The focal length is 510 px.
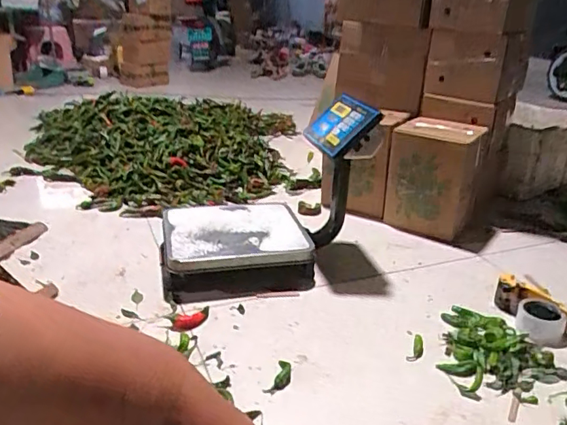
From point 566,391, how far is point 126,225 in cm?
117.6

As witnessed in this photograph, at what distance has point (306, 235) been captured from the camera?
4.240 feet

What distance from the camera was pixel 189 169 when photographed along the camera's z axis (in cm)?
179.1

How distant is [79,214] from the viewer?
1.615 metres

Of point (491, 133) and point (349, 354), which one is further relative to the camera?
point (491, 133)

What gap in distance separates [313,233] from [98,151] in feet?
3.677

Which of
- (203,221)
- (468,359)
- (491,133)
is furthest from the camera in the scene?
(491,133)

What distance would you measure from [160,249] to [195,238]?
211 mm

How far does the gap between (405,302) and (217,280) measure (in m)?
0.426

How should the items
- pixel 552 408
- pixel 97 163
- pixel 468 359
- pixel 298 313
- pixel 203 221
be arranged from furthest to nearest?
pixel 97 163
pixel 203 221
pixel 298 313
pixel 468 359
pixel 552 408

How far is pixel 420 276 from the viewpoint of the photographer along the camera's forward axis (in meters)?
1.235

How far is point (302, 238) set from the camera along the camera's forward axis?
1.267 metres

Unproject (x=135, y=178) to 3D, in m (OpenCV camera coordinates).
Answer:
(-0.512, -0.119, 1.777)

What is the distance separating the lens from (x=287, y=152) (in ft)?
6.929

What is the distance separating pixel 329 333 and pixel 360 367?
0.356 ft

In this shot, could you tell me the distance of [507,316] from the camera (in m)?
1.059

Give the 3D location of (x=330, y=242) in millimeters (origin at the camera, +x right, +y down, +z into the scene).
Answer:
(125, 80, 1359)

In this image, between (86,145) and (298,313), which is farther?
(86,145)

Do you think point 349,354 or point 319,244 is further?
point 319,244

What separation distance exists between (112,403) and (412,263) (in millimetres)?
1100

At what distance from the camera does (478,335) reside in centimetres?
100.2

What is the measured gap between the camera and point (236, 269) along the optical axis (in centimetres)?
117.0

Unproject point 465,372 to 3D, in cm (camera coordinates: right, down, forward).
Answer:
(32.6, 28.6, 92.1)
